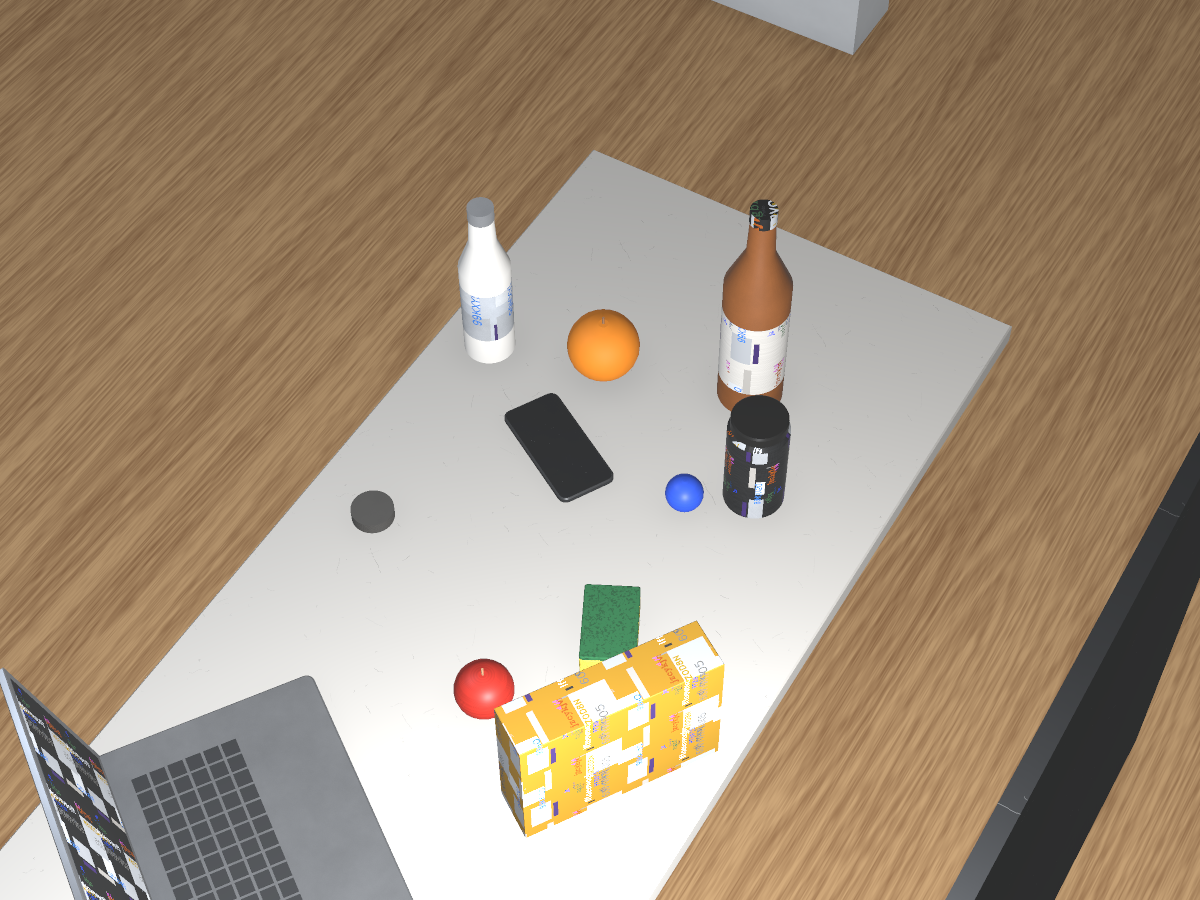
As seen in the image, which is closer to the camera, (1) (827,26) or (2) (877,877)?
(2) (877,877)

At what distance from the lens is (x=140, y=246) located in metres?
3.59

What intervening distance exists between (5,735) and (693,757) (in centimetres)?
128.0

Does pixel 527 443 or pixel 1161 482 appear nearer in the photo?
pixel 527 443

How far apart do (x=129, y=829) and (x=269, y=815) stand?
13.8 centimetres

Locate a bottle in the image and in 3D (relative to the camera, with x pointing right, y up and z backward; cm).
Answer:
(485,288), at (-12.8, 18.1, -237.7)

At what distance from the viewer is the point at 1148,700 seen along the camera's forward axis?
2.83 m

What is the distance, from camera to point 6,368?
11.240 ft

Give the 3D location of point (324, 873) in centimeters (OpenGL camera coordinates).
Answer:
(-26.9, -41.4, -207.4)

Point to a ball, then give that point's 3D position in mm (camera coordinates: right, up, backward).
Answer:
[684, 492], at (92, -46, -2318)

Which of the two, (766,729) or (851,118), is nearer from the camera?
(766,729)

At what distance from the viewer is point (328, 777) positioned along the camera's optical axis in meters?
2.14

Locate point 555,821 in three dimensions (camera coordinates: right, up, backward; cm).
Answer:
(-4.4, -37.0, -211.2)

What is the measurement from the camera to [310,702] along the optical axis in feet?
7.19

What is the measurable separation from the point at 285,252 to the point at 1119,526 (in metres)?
1.44

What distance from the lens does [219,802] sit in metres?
2.12

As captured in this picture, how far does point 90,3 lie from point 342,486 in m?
1.93

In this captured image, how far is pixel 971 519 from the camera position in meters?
3.23

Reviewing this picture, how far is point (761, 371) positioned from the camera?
2.37 metres
